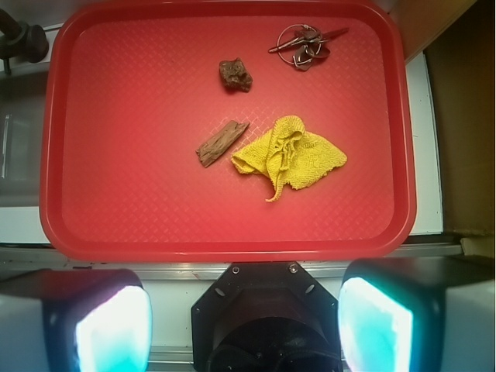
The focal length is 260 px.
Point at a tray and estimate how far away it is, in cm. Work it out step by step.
Pixel: (116, 194)
Edge pixels: (44, 131), (411, 131)
Span in the image = 411 - 44 = 367 px
Physical span ≈ 40.6 cm
Distance from the camera = focal length · physical span / span in the image = 260 · 40.6 / 367 = 28.8 cm
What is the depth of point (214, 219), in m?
0.277
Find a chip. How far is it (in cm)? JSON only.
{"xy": [220, 142], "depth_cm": 27.2}
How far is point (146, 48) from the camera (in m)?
0.294
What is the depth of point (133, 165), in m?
0.283
